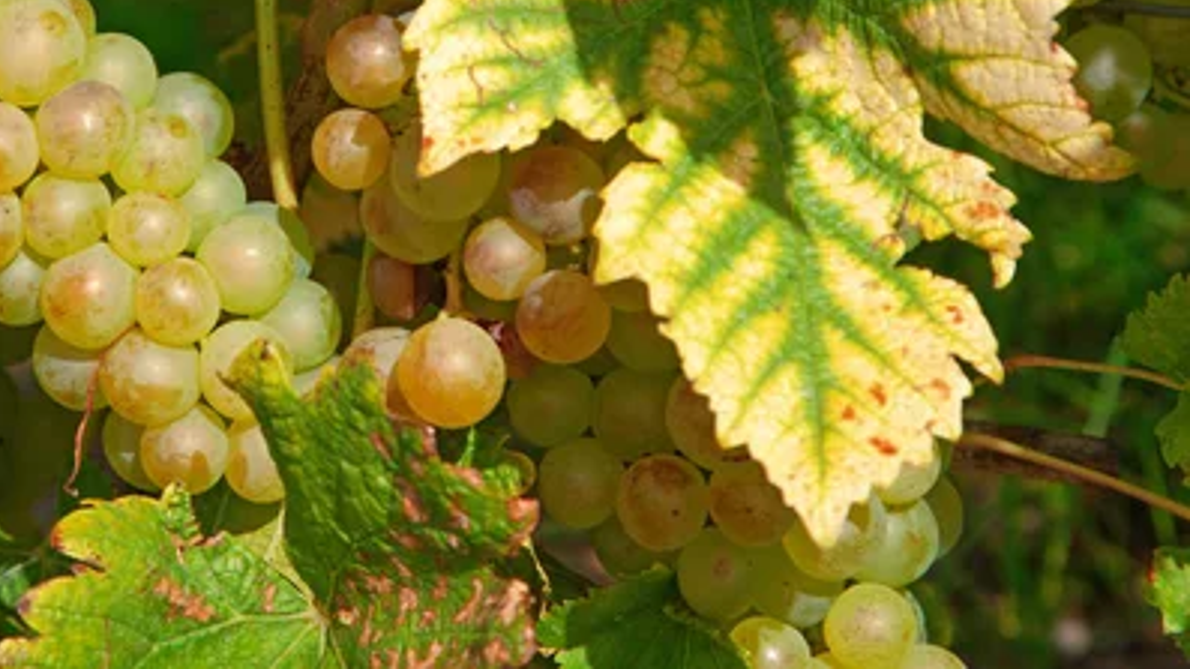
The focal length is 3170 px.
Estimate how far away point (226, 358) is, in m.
0.447
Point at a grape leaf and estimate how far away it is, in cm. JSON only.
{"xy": [780, 85], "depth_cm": 43.2}
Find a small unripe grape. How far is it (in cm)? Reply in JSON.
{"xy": [88, 298], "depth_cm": 44.5}
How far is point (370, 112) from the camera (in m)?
0.457
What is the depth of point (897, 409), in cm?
40.1
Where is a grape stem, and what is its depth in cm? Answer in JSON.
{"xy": [271, 1], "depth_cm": 46.4}
